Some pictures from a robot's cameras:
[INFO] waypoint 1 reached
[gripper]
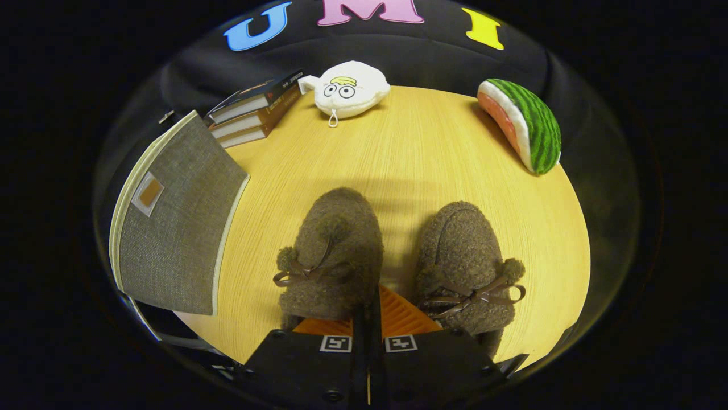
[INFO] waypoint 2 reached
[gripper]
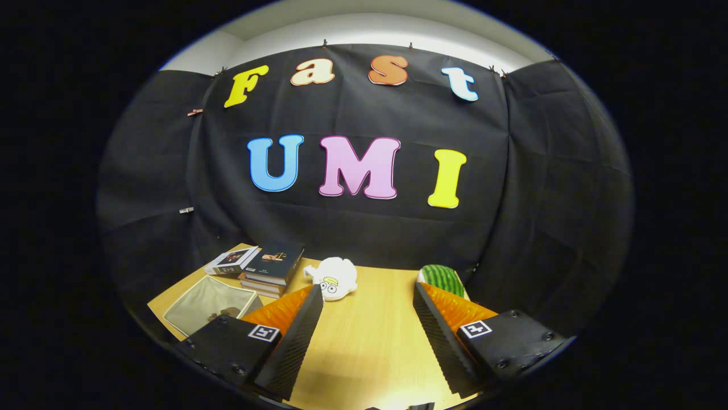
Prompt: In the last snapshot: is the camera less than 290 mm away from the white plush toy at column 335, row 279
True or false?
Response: false

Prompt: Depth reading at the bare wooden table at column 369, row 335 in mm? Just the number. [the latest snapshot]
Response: 423

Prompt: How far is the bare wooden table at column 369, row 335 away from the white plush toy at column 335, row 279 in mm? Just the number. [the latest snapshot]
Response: 241

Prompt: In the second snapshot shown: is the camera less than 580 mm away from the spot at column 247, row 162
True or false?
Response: false

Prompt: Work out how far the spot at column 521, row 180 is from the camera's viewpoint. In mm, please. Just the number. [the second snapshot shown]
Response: 722

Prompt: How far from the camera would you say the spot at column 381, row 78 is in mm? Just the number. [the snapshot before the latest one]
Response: 302

